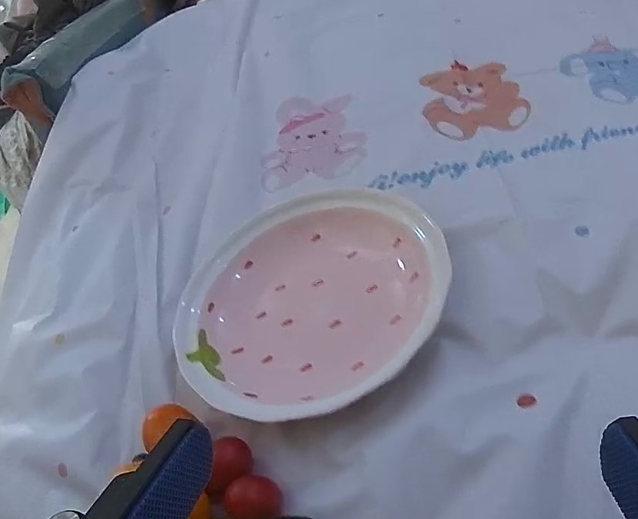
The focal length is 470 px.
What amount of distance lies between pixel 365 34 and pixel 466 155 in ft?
1.065

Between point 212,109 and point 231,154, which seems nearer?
point 231,154

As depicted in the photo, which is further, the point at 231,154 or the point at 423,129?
the point at 231,154

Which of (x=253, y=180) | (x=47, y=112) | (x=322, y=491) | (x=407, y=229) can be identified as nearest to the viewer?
(x=322, y=491)

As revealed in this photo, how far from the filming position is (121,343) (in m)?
0.358

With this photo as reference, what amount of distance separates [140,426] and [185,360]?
0.059 metres

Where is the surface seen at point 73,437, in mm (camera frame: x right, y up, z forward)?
(-187, -124, 299)

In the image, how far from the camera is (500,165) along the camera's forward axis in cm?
35.8

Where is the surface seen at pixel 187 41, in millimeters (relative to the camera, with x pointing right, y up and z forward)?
(-241, 375, 742)

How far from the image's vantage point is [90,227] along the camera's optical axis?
0.491 meters

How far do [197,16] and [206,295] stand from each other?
2.185ft

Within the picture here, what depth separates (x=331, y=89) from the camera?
533 millimetres

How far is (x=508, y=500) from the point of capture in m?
0.187

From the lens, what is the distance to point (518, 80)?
16.91 inches

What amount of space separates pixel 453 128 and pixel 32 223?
0.499 m

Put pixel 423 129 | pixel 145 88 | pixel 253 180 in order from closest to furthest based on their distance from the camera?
pixel 423 129
pixel 253 180
pixel 145 88

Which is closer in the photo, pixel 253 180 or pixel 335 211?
pixel 335 211

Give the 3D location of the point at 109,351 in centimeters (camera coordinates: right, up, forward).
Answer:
(-17.2, -7.0, 35.3)

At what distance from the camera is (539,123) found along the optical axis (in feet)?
1.232

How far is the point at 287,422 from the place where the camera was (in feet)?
0.904

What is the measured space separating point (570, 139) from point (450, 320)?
20.2cm

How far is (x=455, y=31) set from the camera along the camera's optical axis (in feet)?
1.774

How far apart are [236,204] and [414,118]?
190 mm
